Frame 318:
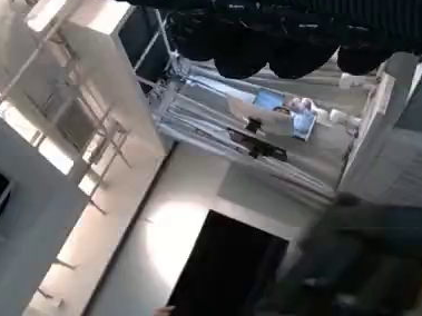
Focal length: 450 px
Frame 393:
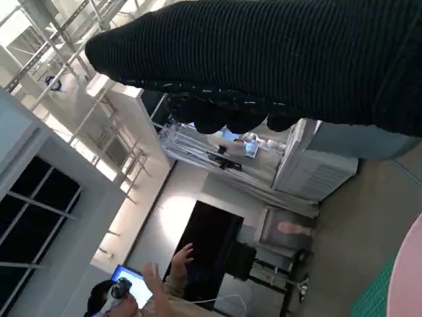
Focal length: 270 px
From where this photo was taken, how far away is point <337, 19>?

0.063m.

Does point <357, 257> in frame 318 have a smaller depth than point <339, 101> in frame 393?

No.

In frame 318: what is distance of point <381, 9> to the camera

0.090m.

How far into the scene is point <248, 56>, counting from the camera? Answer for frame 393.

0.072m.

